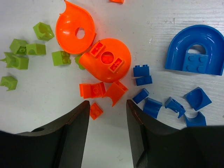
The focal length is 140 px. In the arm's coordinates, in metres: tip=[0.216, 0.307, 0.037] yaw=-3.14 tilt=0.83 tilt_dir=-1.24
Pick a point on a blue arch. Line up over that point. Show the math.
Blue arch: pixel (196, 50)
Where the gripper would land: (112, 100)
Offset right in the picture ≈ 0.083 m
Offset up in the picture ≈ 0.052 m
Picture right, in the arm's axes = (cos(yaw), sin(yaw)) = (cos(-3.14), sin(-3.14)) = (-1.000, -0.002)
Picture up, in the arm's axes = (-sin(yaw), cos(yaw)) = (0.002, -1.000)
Move = offset right × picture right + offset up × picture up = 0.083 × (-1.000, -0.002) + 0.052 × (0.002, -1.000) = (-0.083, -0.052) m
Target = tip + move = (0.216, 0.307) + (-0.083, -0.052) = (0.133, 0.255) m
Length of the move = √((-0.083)² + (-0.052)²) = 0.098 m
Already lined up (within 0.02 m)? 0.098 ≥ 0.02, so no
